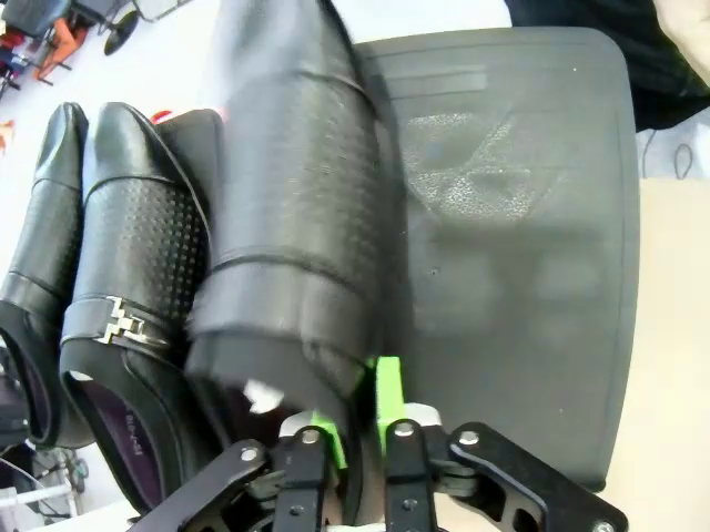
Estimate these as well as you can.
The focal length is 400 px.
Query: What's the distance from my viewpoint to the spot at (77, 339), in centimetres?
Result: about 17.0 cm
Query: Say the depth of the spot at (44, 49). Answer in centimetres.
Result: about 238.6 cm
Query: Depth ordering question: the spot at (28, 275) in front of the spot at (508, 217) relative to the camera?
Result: nope
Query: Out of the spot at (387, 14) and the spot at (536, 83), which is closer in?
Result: the spot at (536, 83)
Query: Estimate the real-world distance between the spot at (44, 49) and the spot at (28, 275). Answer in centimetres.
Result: about 389.0 cm
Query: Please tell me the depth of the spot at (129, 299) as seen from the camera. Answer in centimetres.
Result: about 18.3 cm
